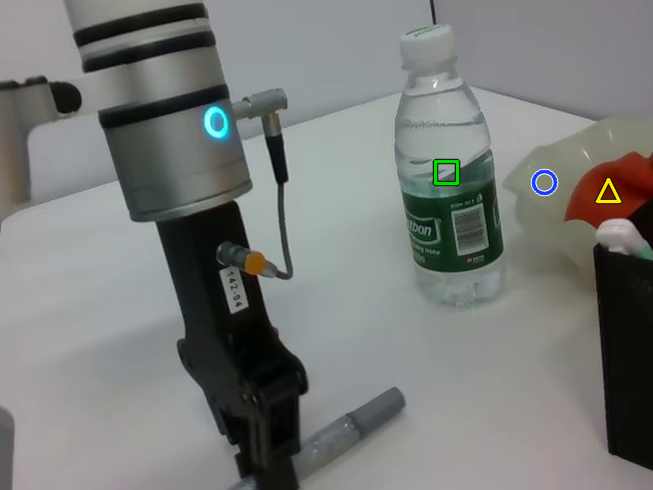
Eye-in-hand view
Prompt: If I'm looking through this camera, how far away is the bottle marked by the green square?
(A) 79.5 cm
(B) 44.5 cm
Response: B

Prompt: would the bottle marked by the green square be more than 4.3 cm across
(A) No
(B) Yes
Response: B

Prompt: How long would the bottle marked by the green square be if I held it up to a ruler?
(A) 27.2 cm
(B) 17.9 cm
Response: B

